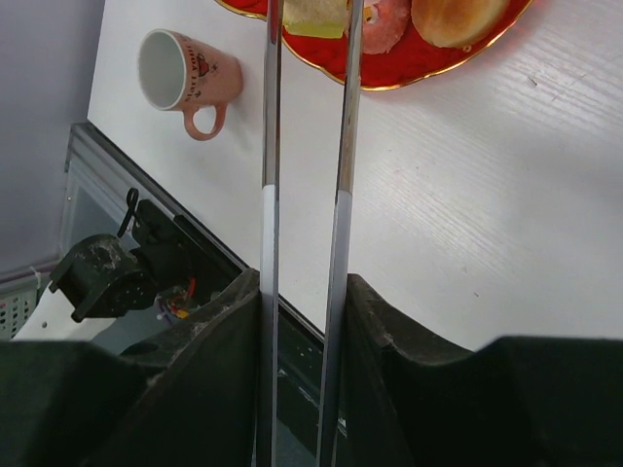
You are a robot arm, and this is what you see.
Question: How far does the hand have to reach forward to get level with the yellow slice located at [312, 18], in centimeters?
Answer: Estimated 10.9 centimeters.

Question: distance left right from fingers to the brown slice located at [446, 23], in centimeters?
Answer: Should be 9.2 centimeters to the right.

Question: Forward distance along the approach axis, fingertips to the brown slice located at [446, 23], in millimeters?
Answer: Looks like 181 millimeters.

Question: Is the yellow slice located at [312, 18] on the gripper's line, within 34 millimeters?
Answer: no

